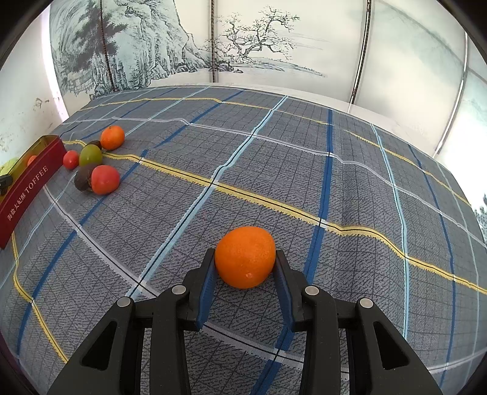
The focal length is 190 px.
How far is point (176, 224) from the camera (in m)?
0.147
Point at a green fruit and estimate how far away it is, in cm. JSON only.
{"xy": [90, 154], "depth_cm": 17.6}
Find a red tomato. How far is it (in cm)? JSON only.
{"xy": [105, 177], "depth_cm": 15.4}
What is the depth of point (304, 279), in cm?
8.9
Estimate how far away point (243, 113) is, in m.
0.294
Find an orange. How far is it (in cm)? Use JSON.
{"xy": [246, 251], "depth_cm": 10.3}
